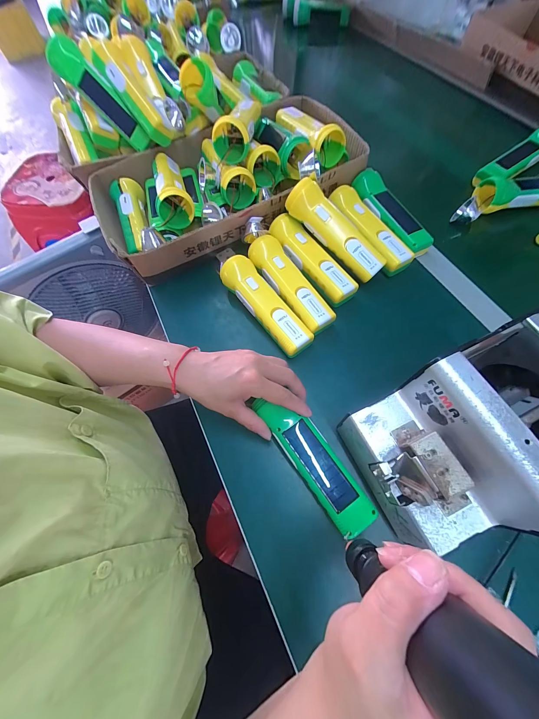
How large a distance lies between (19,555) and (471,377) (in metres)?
0.312

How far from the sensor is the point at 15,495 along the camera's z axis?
6.87 inches

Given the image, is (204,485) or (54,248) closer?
(204,485)

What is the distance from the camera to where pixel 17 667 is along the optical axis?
0.135m

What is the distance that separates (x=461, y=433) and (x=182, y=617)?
0.868 feet

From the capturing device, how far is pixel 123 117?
428 millimetres

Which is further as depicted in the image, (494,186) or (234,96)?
(234,96)

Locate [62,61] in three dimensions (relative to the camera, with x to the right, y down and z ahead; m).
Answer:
(-0.318, -0.458, 0.408)

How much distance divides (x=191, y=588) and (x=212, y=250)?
42.1 cm

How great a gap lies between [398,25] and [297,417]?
1.170 meters

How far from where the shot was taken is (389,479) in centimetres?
23.0

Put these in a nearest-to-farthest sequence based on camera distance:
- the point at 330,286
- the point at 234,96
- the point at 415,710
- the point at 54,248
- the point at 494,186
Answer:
the point at 415,710, the point at 330,286, the point at 494,186, the point at 234,96, the point at 54,248

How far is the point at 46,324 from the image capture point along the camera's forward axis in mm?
285

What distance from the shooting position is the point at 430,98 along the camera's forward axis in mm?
754

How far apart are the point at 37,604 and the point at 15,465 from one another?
3.27 inches

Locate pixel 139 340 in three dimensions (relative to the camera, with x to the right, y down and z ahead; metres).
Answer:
(-0.141, -0.021, 0.288)

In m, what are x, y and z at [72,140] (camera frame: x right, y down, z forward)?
(-0.344, -0.381, 0.462)

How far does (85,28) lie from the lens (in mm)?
646

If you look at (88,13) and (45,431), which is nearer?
(45,431)

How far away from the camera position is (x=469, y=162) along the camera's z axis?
766 millimetres

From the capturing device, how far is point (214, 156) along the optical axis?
17.34 inches

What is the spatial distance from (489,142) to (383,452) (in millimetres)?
932

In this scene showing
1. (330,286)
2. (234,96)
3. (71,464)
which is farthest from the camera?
(234,96)
